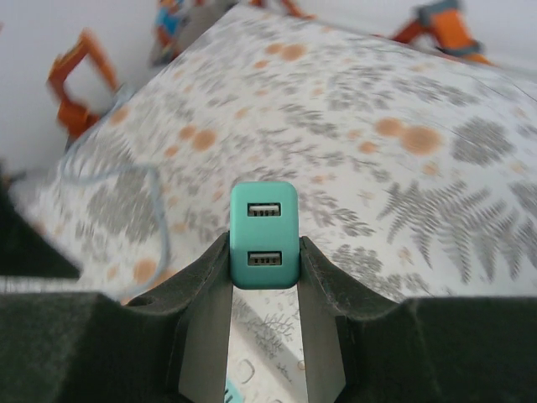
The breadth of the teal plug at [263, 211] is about 2.5 cm.
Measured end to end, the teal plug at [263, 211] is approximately 4.0 cm.
